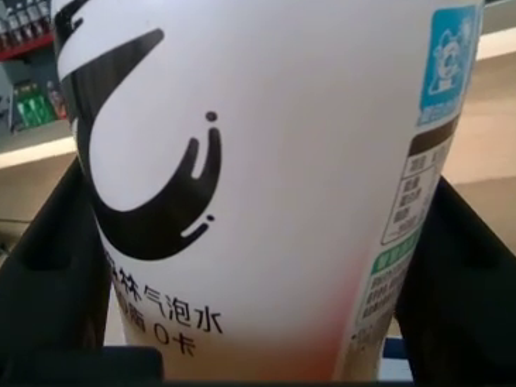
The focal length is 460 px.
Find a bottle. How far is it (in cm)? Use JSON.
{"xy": [254, 136], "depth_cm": 6.1}
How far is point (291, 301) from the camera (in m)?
0.073
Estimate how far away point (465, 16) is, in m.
0.061
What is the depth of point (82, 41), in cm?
6.5
